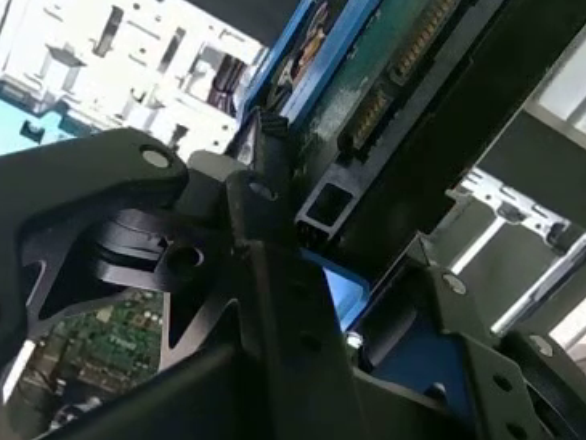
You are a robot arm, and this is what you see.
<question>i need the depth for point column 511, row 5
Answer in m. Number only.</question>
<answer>0.104</answer>
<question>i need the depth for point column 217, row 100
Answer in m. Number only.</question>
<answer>0.312</answer>
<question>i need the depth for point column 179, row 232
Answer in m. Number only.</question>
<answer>0.108</answer>
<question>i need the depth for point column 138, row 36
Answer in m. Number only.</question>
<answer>0.295</answer>
